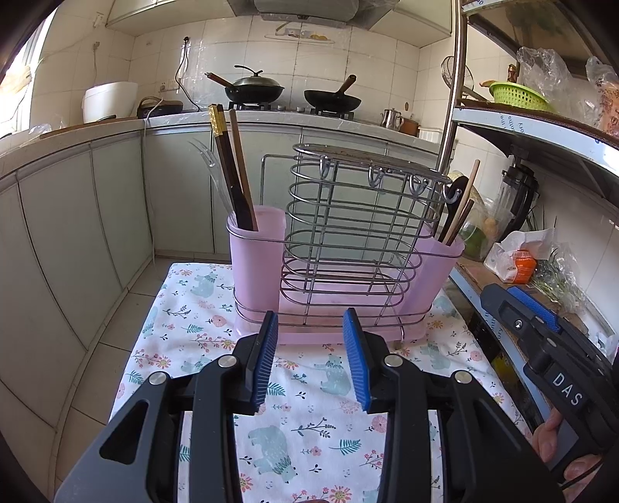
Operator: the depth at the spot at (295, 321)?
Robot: 29.1 cm
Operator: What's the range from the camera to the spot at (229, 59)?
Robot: 109.7 cm
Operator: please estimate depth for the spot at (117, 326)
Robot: 73.3 cm
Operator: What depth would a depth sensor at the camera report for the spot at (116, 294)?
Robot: 79.4 cm
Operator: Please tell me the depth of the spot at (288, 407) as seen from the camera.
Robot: 22.4 cm
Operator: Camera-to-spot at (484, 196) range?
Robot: 58.3 cm
